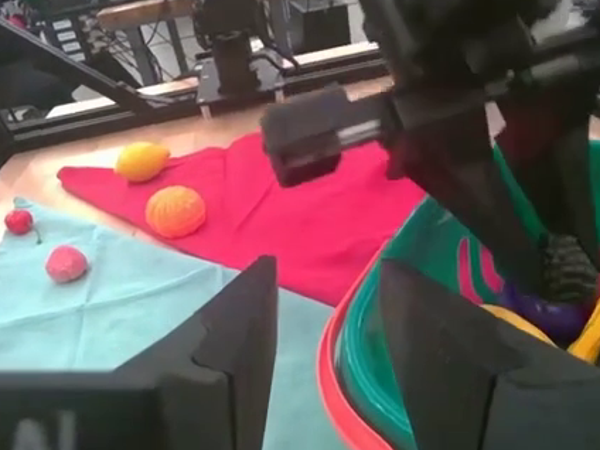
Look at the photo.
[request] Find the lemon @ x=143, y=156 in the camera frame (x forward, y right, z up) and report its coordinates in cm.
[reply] [50.1, -15.8, 5.6]
